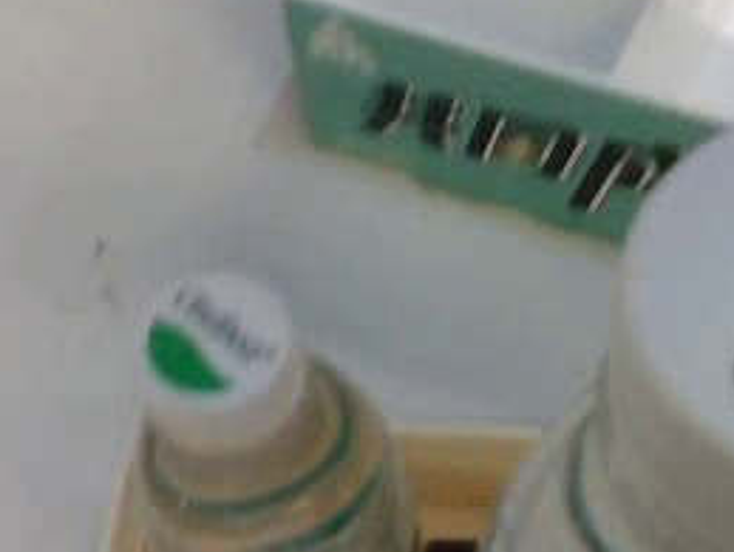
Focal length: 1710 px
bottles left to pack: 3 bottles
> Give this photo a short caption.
Capped bottles near a green box
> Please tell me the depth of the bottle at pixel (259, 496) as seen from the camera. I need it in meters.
Approximately 0.335m.
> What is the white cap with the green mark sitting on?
It is on top of a bottle with green lines around it.
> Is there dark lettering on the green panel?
Yes, the green panel has large dark lettering on it.
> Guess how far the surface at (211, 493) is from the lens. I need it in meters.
The depth is 0.334m.
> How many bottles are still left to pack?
There are 3 bottles left to pack.
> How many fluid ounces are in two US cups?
16 fluid ounces
